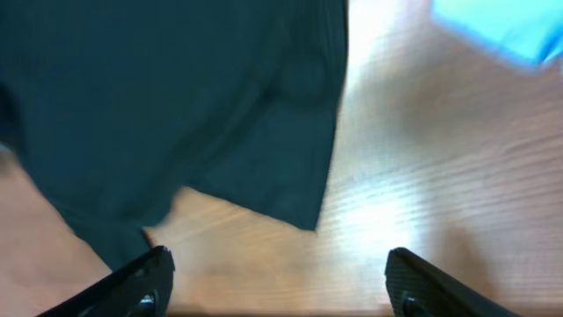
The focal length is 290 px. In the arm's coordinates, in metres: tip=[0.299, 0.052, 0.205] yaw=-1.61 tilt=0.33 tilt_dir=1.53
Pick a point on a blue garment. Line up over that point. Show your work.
Blue garment: at (515, 26)
Spot straight below the gripper: (350, 107)
Gap right in the image ≈ 0.113 m
Gap up in the image ≈ 0.072 m
Image right, in the arm's axes = (cos(yaw), sin(yaw)) = (cos(-1.61), sin(-1.61)) = (-0.039, -0.999)
Image up, in the arm's axes = (-sin(yaw), cos(yaw)) = (0.999, -0.039)
Move = gap right * image right + gap up * image up = 0.113 * (-0.039, -0.999) + 0.072 * (0.999, -0.039) = (0.068, -0.116) m
Goal = tip + move = (0.299, 0.052) + (0.068, -0.116) = (0.367, -0.064) m
Distance to move = sqrt(0.068^2 + (-0.116)^2) = 0.134 m
Lined up before the move (within 0.02 m)? 0.134 >= 0.02, so no
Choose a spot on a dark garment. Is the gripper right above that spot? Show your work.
Dark garment: at (172, 93)
Spot straight below the gripper: (350, 107)
Gap right in the image ≈ -0.206 m
Gap up in the image ≈ 0.000 m
Image right, in the arm's axes = (cos(yaw), sin(yaw)) = (cos(-1.61), sin(-1.61)) = (-0.039, -0.999)
Image up, in the arm's axes = (-sin(yaw), cos(yaw)) = (0.999, -0.039)
Move = gap right * image right + gap up * image up = -0.206 * (-0.039, -0.999) + 0.000 * (0.999, -0.039) = (0.008, 0.206) m
Goal = tip + move = (0.299, 0.052) + (0.008, 0.206) = (0.307, 0.258) m
Distance to move = sqrt(0.008^2 + 0.206^2) = 0.206 m
Lined up (within 0.02 m)? 0.206 >= 0.02, so no
